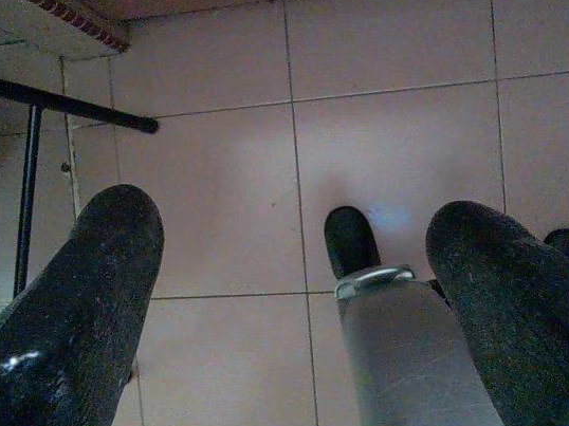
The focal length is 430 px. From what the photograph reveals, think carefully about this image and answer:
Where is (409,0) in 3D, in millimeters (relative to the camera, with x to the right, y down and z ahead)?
(181, -308, 605)

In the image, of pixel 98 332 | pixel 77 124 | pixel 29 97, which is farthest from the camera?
pixel 77 124

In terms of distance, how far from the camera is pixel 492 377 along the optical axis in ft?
0.268

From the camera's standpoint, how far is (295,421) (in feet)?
2.235

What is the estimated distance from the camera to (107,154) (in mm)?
677

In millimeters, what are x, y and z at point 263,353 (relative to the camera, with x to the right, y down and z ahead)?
(-33, 223, 681)

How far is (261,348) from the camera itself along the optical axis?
68.1 centimetres

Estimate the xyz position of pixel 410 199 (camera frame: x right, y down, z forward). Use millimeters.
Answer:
(185, -20, 628)

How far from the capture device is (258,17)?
63.5cm

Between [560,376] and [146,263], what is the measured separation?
0.243 ft

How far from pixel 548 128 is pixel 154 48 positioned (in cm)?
59.6

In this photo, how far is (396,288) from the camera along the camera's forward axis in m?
0.263

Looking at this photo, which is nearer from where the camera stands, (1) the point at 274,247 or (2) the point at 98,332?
(2) the point at 98,332

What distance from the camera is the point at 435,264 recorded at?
0.338 feet

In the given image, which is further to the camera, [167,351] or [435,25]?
[167,351]

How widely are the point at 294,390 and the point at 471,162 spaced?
438mm

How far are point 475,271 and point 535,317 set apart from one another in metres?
0.017

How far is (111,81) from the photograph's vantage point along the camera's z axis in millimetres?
674

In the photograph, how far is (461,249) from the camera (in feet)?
0.295

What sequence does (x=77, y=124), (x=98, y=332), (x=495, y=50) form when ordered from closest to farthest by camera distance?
(x=98, y=332), (x=495, y=50), (x=77, y=124)

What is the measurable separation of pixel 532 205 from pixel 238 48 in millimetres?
487

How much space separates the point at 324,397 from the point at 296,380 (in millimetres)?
50

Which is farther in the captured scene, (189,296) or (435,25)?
(189,296)
